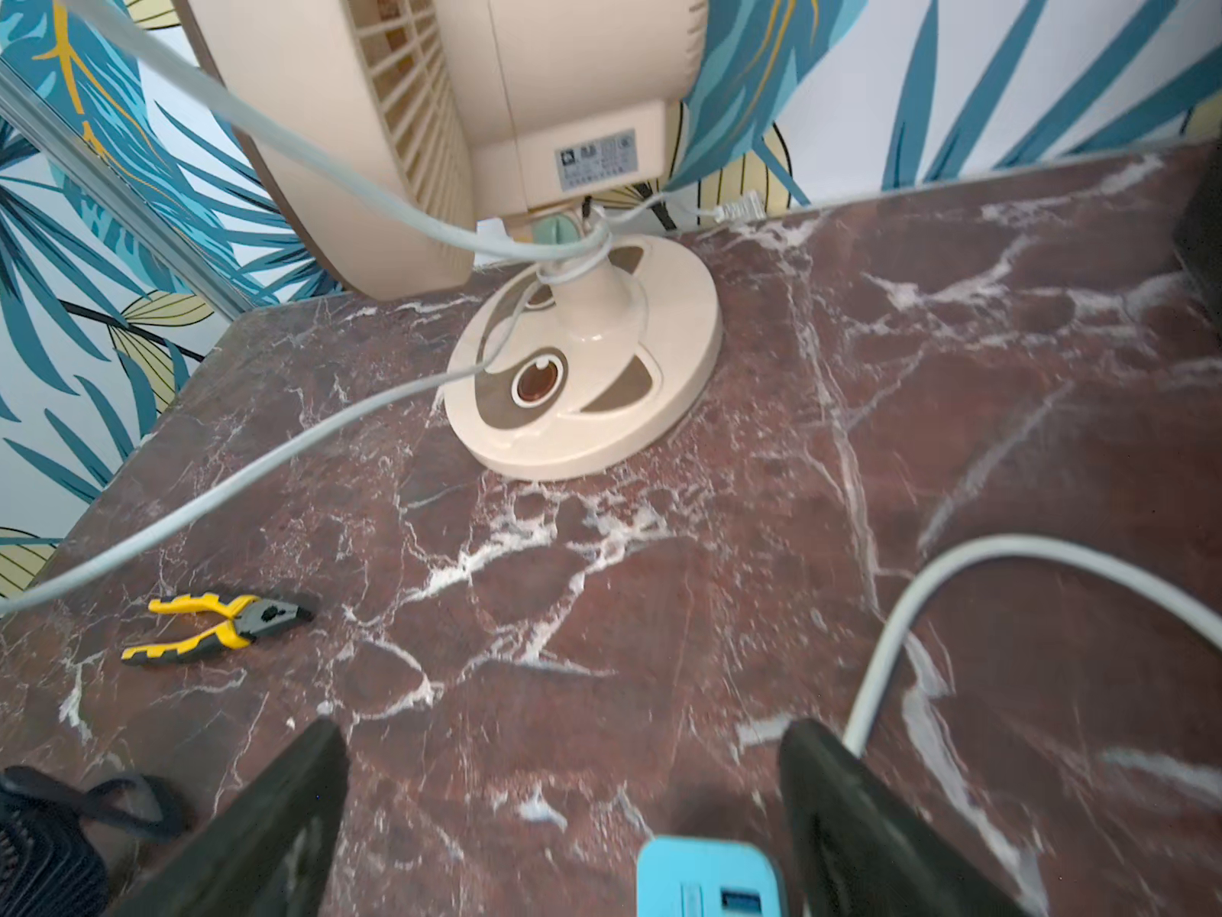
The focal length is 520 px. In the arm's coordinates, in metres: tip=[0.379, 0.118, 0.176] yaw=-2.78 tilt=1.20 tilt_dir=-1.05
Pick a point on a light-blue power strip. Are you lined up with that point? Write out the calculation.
Light-blue power strip: at (703, 876)
Spot straight below the gripper: (696, 834)
Error right in the picture ≈ 0.000 m
Error up in the picture ≈ -0.011 m
Picture right, in the arm's axes = (cos(yaw), sin(yaw)) = (cos(-2.78), sin(-2.78)) = (-0.935, -0.354)
Picture up, in the arm's axes = (-sin(yaw), cos(yaw)) = (0.354, -0.935)
Move = error right * picture right + error up * picture up = 0.000 * (-0.935, -0.354) + (-0.011) * (0.354, -0.935) = (-0.004, 0.010) m
Target = tip + move = (0.379, 0.118) + (-0.004, 0.010) = (0.375, 0.128) m
Length of the move = sqrt((-0.004)^2 + 0.010^2) = 0.011 m
Lined up (within 0.02 m)? 0.011 < 0.02, so yes
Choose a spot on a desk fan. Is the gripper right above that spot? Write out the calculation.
Desk fan: at (493, 106)
Spot straight below the gripper: (696, 834)
Error right in the picture ≈ -0.023 m
Error up in the picture ≈ 0.237 m
Picture right, in the arm's axes = (cos(yaw), sin(yaw)) = (cos(-2.78), sin(-2.78)) = (-0.935, -0.354)
Picture up, in the arm's axes = (-sin(yaw), cos(yaw)) = (0.354, -0.935)
Move = error right * picture right + error up * picture up = -0.023 * (-0.935, -0.354) + 0.237 * (0.354, -0.935) = (0.105, -0.213) m
Target = tip + move = (0.379, 0.118) + (0.105, -0.213) = (0.484, -0.095) m
Length of the move = sqrt(0.105^2 + (-0.213)^2) = 0.237 m
Lined up (within 0.02 m)? 0.237 >= 0.02, so no
